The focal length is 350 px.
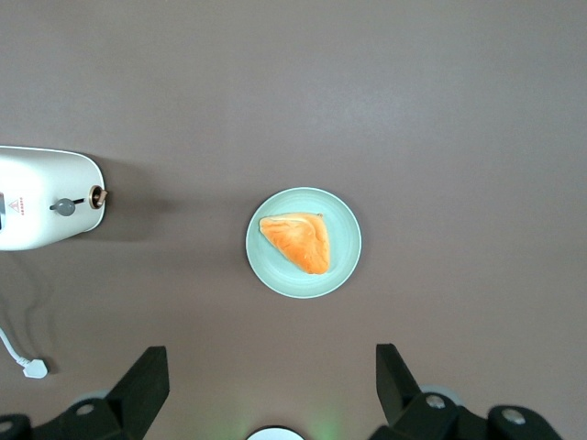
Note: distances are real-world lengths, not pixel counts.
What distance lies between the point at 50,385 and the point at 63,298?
0.187 metres

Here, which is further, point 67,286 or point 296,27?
point 67,286

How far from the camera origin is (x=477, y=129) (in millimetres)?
598

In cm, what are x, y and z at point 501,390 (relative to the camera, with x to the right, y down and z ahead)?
(40.7, 34.0, 69.8)

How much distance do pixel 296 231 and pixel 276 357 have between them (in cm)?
26.4

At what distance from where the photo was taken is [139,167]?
603 millimetres

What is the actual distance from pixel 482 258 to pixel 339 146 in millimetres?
335

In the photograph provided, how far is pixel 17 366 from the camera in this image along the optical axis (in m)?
0.674

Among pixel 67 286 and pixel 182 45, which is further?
pixel 67 286

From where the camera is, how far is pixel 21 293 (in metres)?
0.645

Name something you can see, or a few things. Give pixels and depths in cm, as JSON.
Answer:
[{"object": "plate", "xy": [344, 265], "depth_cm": 63.1}, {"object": "toaster button", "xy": [66, 207], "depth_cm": 47.0}]

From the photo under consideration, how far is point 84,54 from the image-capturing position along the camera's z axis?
0.566 meters

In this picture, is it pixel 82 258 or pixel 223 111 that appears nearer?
pixel 223 111

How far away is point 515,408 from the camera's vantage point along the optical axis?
9.1 cm

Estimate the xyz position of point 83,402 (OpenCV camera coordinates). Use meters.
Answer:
(-0.058, 0.050, 0.095)

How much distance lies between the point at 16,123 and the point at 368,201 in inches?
23.99

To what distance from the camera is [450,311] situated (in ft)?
2.175

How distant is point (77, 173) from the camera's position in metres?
0.531
